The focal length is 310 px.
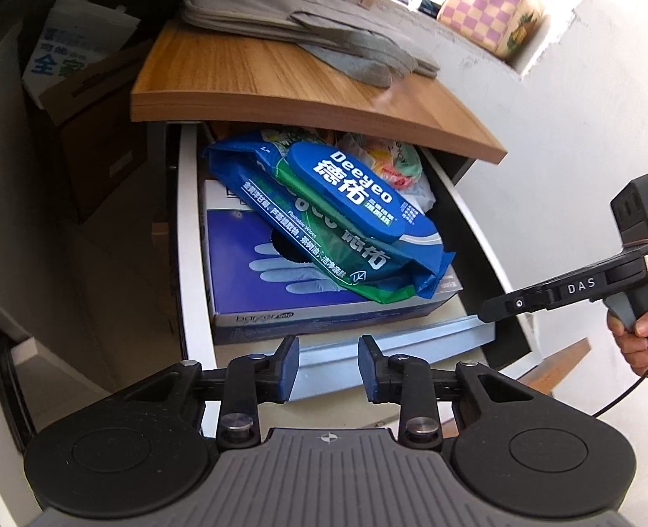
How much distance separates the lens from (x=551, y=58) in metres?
0.429

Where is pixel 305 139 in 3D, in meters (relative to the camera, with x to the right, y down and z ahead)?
(-0.017, -0.112, 0.270)

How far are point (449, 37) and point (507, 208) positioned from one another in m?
0.421

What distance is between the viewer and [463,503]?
1.52 inches

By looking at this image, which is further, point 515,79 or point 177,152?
point 515,79

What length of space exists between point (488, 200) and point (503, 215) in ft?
0.198

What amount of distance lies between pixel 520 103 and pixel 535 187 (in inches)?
8.13

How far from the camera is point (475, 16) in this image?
1.529 ft

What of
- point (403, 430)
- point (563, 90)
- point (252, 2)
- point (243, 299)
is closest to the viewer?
point (403, 430)

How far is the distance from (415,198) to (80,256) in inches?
29.05

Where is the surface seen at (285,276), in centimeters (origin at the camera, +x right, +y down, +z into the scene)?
(-2.7, 0.9, 22.1)

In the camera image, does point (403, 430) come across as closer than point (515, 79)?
Yes

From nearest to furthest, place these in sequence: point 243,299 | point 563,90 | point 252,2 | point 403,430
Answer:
point 403,430 → point 243,299 → point 252,2 → point 563,90

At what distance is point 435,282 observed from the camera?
22.0cm

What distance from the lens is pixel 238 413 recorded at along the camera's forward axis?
0.065 m

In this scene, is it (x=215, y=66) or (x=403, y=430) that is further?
(x=215, y=66)

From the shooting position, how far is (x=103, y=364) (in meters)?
0.495

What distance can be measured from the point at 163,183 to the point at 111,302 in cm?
47.3

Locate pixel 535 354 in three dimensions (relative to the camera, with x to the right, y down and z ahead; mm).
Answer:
(220, 94, 264)

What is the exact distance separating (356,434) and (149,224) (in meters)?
0.808

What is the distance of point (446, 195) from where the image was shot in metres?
0.363

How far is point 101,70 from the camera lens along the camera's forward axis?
47.6cm

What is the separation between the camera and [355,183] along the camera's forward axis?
240 millimetres
